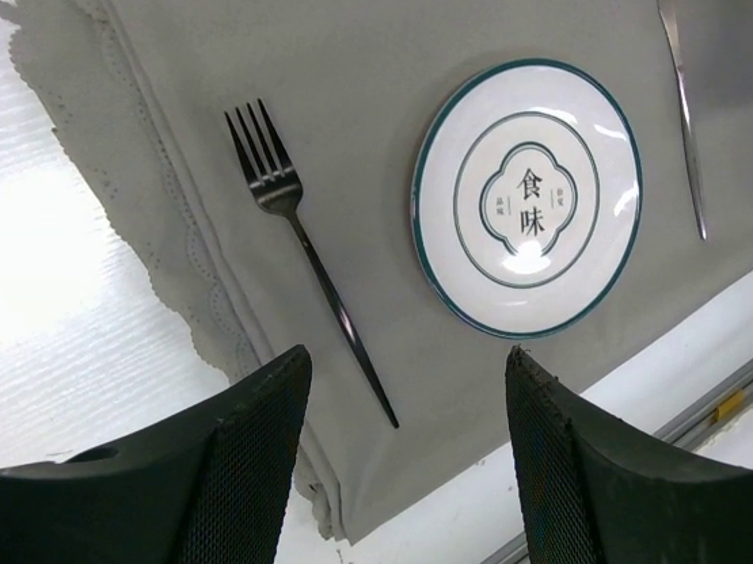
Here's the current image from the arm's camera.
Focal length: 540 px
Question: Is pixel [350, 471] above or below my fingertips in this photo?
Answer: below

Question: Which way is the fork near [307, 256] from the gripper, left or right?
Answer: left

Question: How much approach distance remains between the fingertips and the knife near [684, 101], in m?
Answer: 0.291 metres

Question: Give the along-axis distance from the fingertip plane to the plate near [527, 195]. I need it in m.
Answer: 0.199 metres

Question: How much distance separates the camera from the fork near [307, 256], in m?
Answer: 0.307 metres

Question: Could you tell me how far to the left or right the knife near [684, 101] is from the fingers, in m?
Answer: right by 0.201 metres

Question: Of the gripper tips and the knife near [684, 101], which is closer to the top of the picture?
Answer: the knife near [684, 101]

